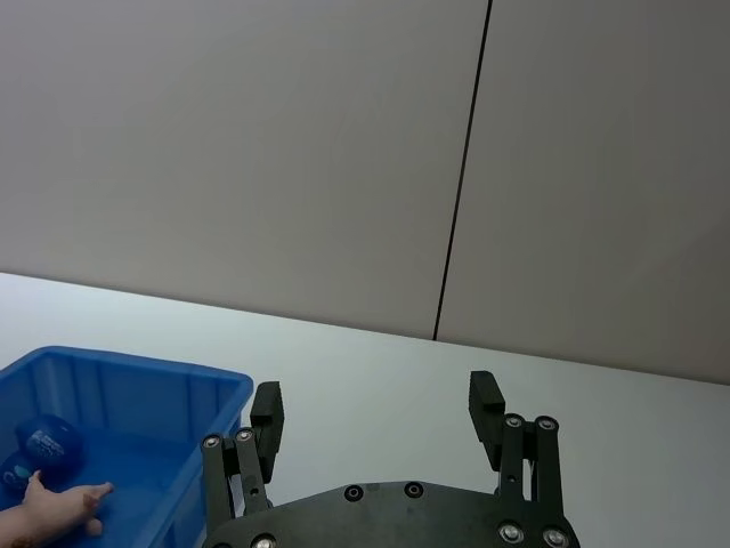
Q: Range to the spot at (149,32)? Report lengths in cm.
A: 51.9 centimetres.
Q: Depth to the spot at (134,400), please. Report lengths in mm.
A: 357 millimetres.
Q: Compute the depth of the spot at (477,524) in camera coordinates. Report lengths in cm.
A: 10.1 centimetres.
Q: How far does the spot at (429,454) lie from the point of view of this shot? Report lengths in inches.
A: 15.3 inches.
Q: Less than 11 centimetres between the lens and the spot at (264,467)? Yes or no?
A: No.
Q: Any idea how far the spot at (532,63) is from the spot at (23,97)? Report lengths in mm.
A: 616 millimetres.
